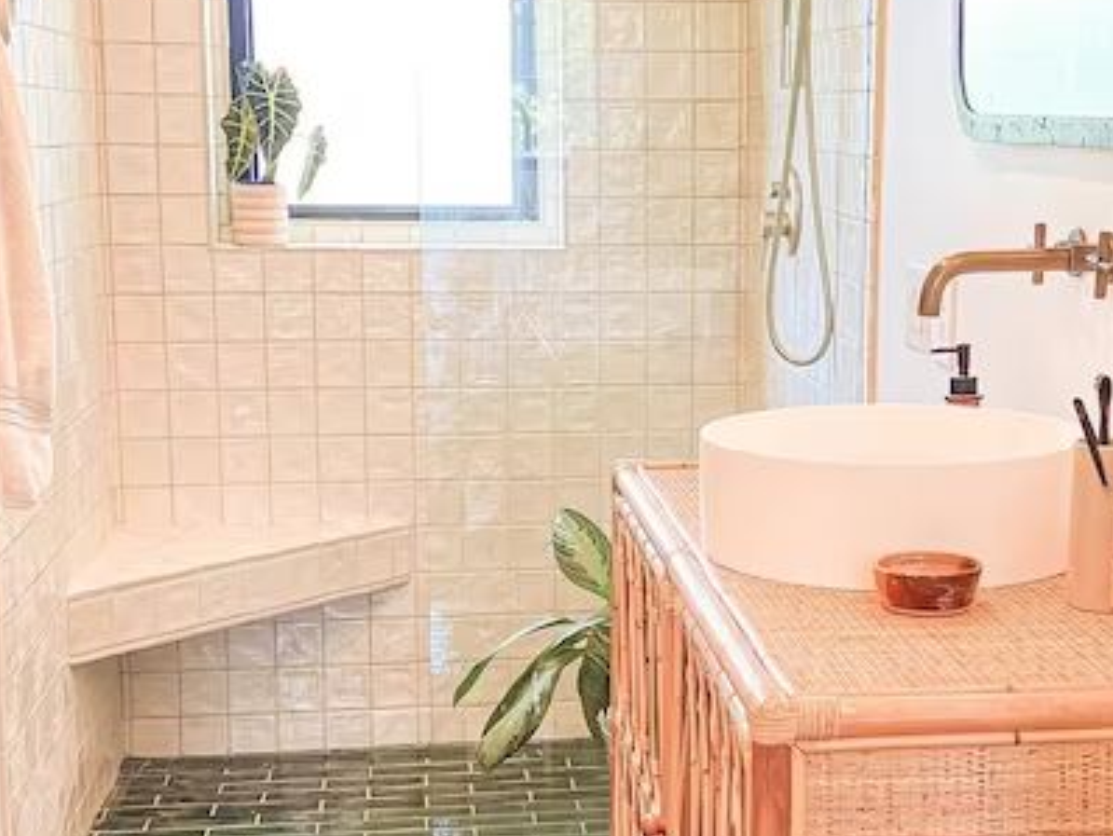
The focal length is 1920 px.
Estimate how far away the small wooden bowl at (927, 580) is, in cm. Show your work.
Opposite edges: (874, 582), (980, 582)
Actual size ≈ 10.0 cm
Size in pixels = 980 − 874 = 106 px
Distance from the camera = focal length × actual size / size in pixels = 1920 × 10.0 / 106 = 181.1 cm
